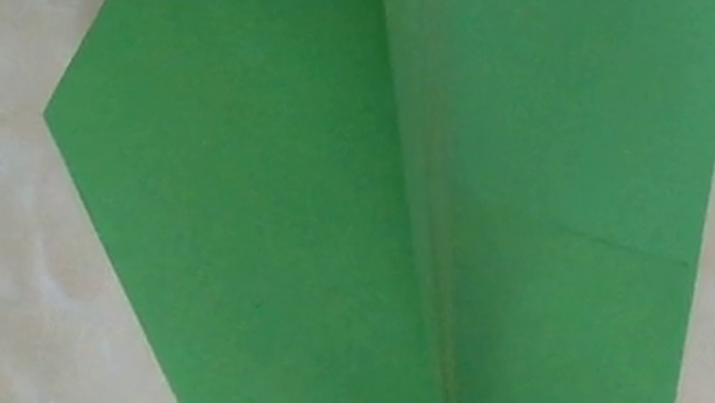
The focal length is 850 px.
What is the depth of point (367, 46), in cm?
13.1
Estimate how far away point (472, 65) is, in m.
0.129
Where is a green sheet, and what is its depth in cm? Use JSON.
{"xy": [384, 119], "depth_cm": 12.7}
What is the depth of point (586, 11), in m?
0.133
